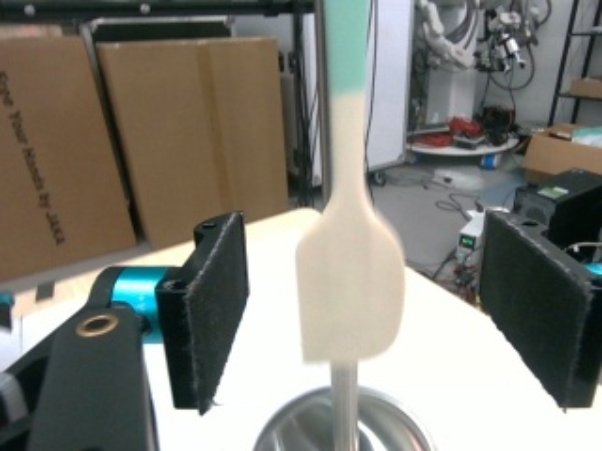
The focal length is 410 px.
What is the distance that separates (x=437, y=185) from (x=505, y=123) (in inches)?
37.87

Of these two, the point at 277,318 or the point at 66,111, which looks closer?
the point at 277,318

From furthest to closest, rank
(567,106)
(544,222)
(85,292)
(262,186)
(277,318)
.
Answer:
(567,106)
(262,186)
(544,222)
(85,292)
(277,318)

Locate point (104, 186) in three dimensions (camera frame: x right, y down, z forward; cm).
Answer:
(-87.9, -17.3, 187.5)

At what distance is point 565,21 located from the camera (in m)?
2.643

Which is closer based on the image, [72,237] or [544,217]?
[544,217]

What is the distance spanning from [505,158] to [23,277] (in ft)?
9.719

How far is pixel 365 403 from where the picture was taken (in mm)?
354

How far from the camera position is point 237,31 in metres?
2.148

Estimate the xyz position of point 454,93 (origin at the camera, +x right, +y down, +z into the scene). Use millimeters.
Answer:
(1084, -937, 2829)

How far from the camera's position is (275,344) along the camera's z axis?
437mm

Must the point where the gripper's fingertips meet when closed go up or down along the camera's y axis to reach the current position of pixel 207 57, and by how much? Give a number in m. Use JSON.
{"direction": "up", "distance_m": 0.747}

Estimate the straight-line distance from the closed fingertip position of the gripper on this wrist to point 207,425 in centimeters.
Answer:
30.7

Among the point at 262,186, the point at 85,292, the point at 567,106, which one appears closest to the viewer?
the point at 85,292

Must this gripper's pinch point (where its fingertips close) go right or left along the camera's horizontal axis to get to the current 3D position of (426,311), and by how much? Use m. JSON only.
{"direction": "right", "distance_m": 0.131}

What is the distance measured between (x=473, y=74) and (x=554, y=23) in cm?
61.3

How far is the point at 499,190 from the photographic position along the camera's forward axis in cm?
237.2

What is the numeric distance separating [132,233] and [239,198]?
54.2 centimetres

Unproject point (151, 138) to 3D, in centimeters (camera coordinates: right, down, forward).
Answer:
(-64.7, -38.0, 180.7)

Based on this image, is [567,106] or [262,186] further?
[567,106]

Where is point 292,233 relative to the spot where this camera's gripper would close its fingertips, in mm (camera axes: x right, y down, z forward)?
(-27, 7, 550)

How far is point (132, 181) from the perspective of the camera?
185.4 cm

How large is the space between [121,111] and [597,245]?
1.887 meters

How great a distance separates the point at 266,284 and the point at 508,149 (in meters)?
2.800

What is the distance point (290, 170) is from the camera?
7.849 feet

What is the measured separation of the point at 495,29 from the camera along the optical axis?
269.2 centimetres

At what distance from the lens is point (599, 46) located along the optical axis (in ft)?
8.367
